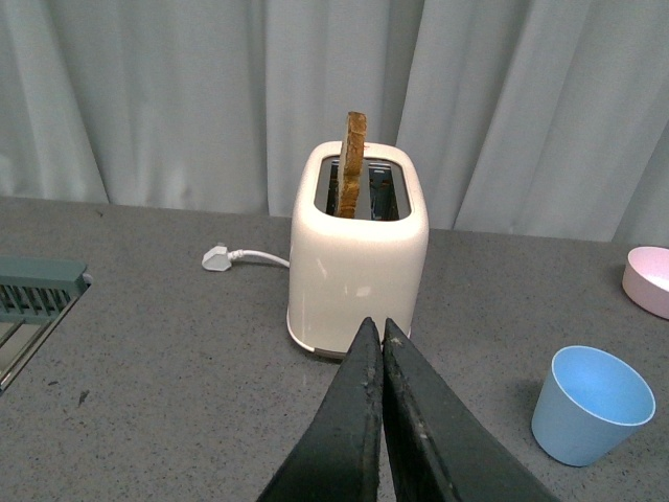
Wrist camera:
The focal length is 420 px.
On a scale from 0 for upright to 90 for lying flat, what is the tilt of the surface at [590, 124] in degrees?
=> 1
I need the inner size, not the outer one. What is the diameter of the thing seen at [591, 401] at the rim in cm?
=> 7.1
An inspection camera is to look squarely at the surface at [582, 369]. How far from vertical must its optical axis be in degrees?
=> 76
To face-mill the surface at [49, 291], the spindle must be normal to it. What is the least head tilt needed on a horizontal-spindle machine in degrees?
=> 12
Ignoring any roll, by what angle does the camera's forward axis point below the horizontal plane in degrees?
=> 34
